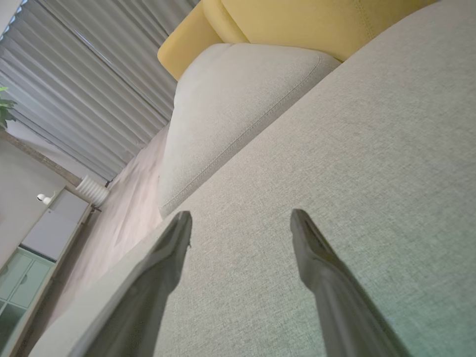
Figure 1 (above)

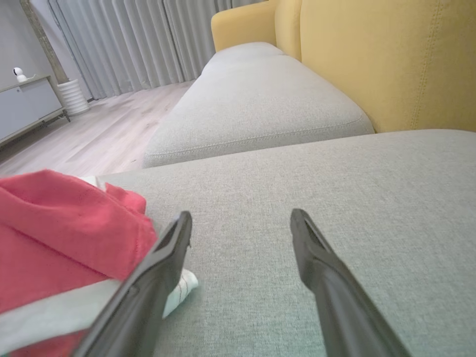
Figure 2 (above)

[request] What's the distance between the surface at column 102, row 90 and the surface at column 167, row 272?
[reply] 14.0 feet
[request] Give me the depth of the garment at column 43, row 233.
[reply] 0.4 feet
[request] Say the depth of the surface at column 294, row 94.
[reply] 2.2 feet
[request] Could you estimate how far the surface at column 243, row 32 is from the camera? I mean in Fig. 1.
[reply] 4.4 feet
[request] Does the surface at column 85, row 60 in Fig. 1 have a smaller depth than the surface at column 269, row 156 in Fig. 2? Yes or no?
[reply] no
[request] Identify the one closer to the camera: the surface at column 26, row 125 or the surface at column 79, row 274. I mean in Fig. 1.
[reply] the surface at column 79, row 274
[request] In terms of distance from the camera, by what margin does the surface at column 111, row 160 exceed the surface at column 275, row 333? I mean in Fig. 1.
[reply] 12.0 feet
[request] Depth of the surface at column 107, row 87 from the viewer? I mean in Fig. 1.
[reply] 11.0 feet
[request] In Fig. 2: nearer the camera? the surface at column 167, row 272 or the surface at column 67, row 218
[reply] the surface at column 167, row 272
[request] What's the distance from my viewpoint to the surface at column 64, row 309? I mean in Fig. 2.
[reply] 0.4 feet
